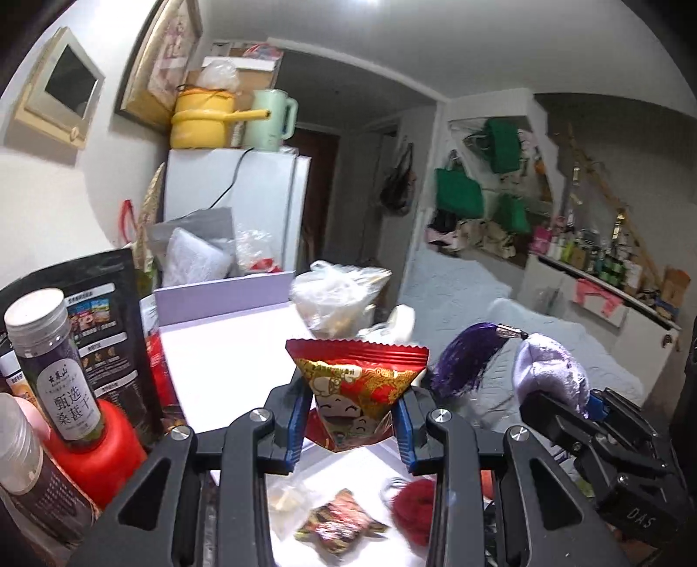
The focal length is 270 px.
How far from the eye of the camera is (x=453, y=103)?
154.1cm

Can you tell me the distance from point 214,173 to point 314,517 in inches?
37.17

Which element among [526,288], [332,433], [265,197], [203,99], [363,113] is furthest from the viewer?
[363,113]

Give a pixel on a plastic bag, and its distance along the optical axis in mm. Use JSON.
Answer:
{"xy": [336, 297], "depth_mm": 457}

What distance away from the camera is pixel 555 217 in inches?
58.07

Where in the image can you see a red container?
(103, 449)

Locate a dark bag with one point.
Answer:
(109, 314)

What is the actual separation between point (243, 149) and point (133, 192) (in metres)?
0.42

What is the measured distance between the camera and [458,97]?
147.7cm

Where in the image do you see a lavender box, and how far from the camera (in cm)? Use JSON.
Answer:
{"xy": [222, 297], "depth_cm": 35.6}

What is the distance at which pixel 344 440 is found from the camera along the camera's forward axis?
10.1 cm

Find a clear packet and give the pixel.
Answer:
[285,502]

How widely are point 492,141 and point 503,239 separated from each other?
37.17 inches

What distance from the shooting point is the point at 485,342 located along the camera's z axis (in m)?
0.16

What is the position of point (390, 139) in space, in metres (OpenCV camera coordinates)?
(0.496, -1.795, 2.694)

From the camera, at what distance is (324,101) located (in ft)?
7.33

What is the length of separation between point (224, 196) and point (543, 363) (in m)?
0.95

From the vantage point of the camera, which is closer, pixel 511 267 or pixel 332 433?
pixel 332 433

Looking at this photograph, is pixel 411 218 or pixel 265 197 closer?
pixel 265 197

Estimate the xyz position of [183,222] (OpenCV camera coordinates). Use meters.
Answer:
(-0.313, -0.137, 0.429)

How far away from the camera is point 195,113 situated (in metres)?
0.60

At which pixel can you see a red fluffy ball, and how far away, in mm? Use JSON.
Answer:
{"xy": [414, 508], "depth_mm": 223}

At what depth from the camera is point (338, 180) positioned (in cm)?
371.2
